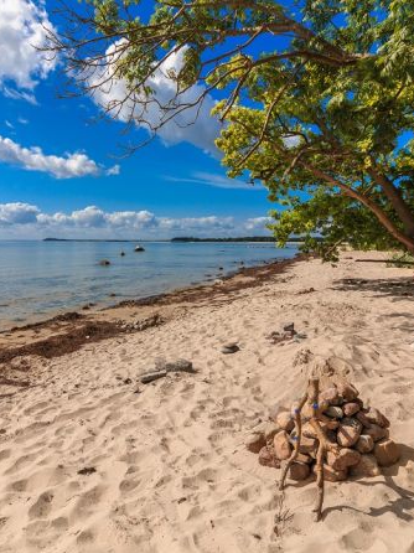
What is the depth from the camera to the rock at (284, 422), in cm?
429.7
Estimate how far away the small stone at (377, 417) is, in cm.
410.9
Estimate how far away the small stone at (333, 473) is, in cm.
378.5
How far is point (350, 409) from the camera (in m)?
4.039
